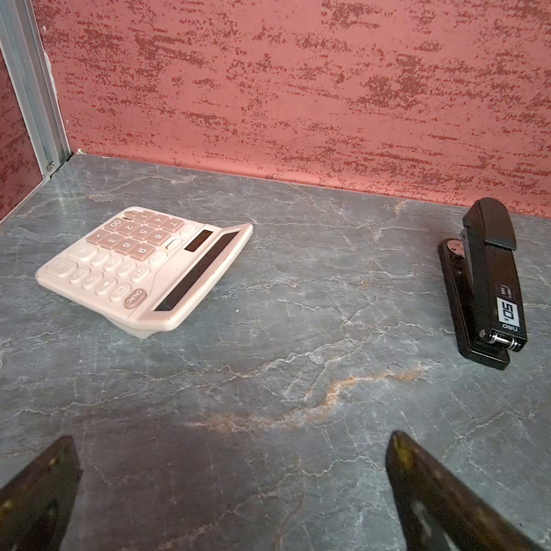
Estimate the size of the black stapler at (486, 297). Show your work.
Actual span ≈ 14.3 cm
Opposite edges: (469, 208), (501, 369)
Span in pixels = √((501 - 469)² + (369 - 208)²) = 164 px
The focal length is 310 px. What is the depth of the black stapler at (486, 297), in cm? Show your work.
Depth = focal length · actual span / span in pixels = 310 · 14.3 / 164 = 27.0 cm
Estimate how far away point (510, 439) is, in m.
0.200
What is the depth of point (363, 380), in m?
0.220
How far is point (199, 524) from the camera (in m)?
0.156
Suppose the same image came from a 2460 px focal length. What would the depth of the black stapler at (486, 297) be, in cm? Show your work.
Depth = focal length · actual span / span in pixels = 2460 · 14.3 / 164 = 214.5 cm
